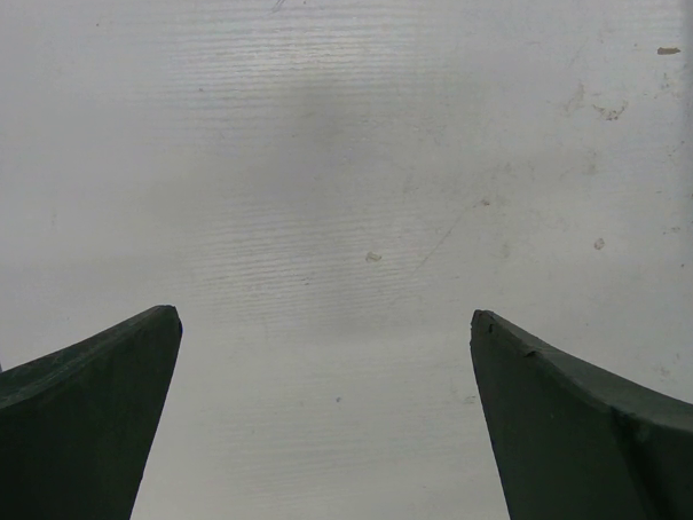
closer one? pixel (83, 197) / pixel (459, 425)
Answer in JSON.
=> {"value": "pixel (83, 197)"}
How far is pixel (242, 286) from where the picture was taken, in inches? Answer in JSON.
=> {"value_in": 11.5}
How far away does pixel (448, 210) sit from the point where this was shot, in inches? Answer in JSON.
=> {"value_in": 11.3}
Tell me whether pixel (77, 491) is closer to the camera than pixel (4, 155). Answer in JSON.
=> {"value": true}
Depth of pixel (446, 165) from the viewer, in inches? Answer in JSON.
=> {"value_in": 10.9}
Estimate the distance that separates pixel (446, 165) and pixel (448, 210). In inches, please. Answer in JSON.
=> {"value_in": 1.0}
